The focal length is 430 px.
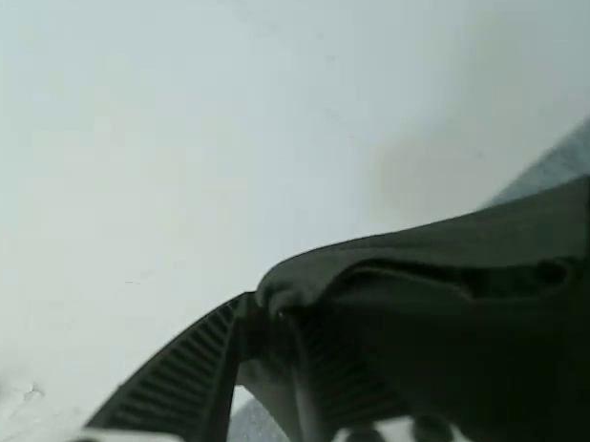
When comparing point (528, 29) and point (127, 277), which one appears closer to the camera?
point (528, 29)

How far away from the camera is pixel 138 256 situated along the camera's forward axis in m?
0.369

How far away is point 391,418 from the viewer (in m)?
0.080

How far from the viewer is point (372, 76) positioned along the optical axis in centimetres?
31.4

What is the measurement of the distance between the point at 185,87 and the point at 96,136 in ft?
0.250

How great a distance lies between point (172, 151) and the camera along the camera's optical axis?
0.327 metres

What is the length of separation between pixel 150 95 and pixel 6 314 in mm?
250

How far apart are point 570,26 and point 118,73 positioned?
317 mm

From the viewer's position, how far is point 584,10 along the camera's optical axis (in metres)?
0.300

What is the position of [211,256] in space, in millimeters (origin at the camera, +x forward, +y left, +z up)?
(373, 73, -31)

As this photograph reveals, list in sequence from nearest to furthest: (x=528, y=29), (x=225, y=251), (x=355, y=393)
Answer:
(x=355, y=393) < (x=528, y=29) < (x=225, y=251)

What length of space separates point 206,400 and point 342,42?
0.273 metres

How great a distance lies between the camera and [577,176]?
0.307 metres

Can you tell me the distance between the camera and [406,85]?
0.317m

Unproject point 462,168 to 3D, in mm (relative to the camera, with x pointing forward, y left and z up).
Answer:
(350, -135, 42)

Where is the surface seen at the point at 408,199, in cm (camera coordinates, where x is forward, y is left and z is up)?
(36.1, -9.4, 1.8)

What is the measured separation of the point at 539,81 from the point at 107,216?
34.7 cm

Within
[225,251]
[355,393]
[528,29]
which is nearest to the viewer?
[355,393]

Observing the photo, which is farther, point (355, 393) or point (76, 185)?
point (76, 185)

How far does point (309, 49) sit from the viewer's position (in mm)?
302

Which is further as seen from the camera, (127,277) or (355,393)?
(127,277)

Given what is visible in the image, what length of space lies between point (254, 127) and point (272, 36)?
64mm

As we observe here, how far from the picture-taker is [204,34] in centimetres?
29.3
